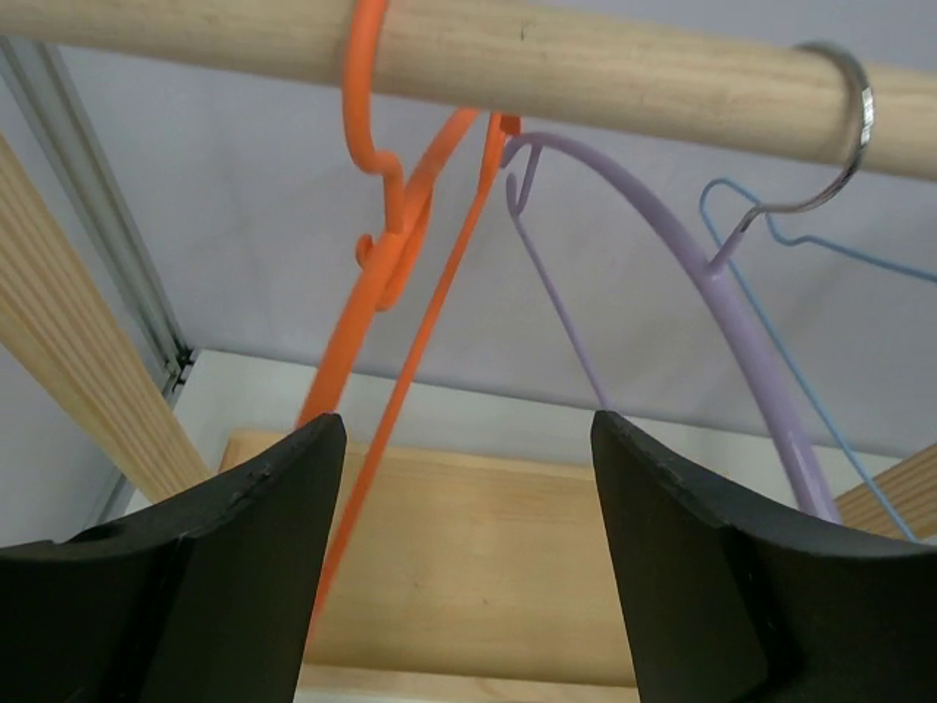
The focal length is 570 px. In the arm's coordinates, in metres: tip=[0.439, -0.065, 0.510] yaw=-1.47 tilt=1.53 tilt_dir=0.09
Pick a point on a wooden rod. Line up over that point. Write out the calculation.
Wooden rod: pixel (586, 66)
Where the gripper would land: (404, 672)
Offset right in the picture ≈ 0.022 m
Offset up in the picture ≈ 0.061 m
Picture right, in the arm's axes = (cos(yaw), sin(yaw)) = (cos(-1.47), sin(-1.47)) = (0.101, -0.995)
Picture up, in the arm's axes = (-sin(yaw), cos(yaw)) = (0.995, 0.101)
Move = offset right · picture right + offset up · picture up = 0.022 · (0.101, -0.995) + 0.061 · (0.995, 0.101) = (0.063, -0.016) m
Goal = tip + move = (0.439, -0.065) + (0.063, -0.016) = (0.502, -0.081) m
Length of the move = √(0.063² + (-0.016)²) = 0.065 m
Already lined up (within 0.02 m)? 0.065 ≥ 0.02, so no
